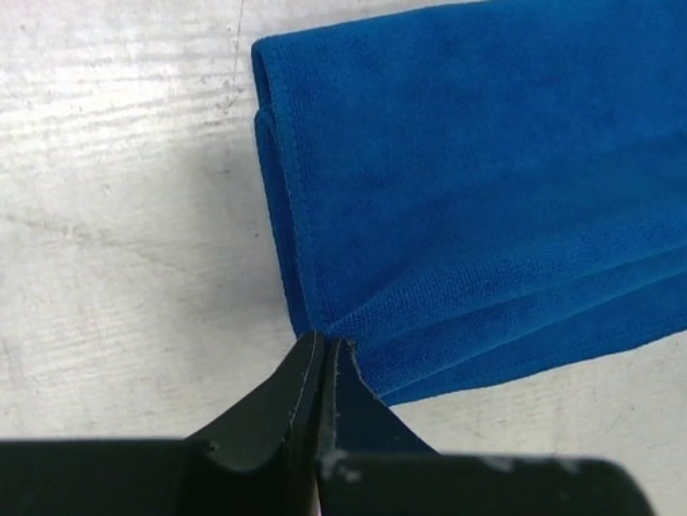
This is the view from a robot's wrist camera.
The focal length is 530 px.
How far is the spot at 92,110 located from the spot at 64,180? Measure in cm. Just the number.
2.7
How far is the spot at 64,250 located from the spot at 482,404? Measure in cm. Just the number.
19.1
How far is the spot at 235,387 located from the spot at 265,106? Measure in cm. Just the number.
11.2
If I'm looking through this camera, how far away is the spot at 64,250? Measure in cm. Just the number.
19.4
